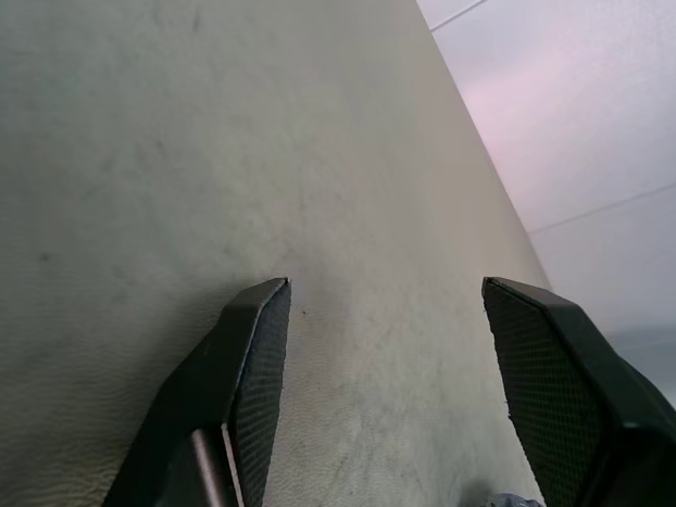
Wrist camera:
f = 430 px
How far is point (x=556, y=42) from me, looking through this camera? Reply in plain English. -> I'd estimate 596 mm.
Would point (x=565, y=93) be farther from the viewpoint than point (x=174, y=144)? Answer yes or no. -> yes
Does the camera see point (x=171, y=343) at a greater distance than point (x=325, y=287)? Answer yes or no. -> no
